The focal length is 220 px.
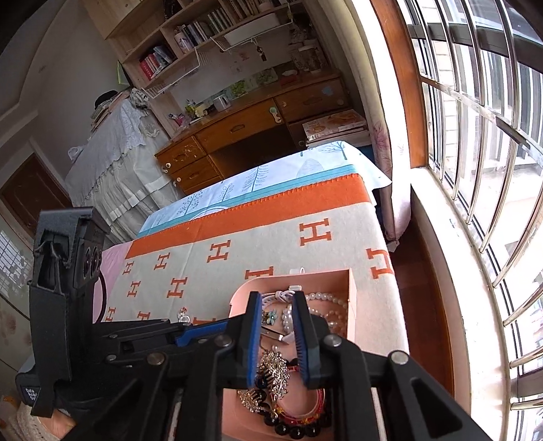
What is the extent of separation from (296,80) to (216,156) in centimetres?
64.3

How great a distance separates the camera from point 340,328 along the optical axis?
201 millimetres

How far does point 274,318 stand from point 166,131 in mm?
1600

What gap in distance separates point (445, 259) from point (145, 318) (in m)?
0.780

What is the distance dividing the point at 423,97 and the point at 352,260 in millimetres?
738

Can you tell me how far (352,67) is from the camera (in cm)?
52.7

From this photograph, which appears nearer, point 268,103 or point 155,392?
point 155,392

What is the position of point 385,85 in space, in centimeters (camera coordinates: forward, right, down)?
(46.0, 30.2, -37.5)

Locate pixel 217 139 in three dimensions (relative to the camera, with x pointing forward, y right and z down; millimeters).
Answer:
(1156, -297, -457)

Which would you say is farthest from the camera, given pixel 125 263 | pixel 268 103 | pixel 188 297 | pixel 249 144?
pixel 249 144

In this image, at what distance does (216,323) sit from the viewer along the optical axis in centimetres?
15.7

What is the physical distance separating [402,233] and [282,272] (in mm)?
815

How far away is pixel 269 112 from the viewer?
1.018m

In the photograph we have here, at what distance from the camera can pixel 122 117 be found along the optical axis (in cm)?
116.4

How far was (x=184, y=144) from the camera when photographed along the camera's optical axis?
1.192 m

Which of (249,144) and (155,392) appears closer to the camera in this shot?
(155,392)

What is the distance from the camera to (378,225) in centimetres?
27.9

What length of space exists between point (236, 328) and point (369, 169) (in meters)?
0.533

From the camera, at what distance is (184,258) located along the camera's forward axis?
0.419m

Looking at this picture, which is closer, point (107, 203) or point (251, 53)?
point (251, 53)

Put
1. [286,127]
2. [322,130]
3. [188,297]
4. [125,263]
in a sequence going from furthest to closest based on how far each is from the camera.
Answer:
1. [286,127]
2. [322,130]
3. [125,263]
4. [188,297]

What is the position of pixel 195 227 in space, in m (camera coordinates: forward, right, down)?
(0.484, -0.172, 0.013)

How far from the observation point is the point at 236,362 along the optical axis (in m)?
0.066
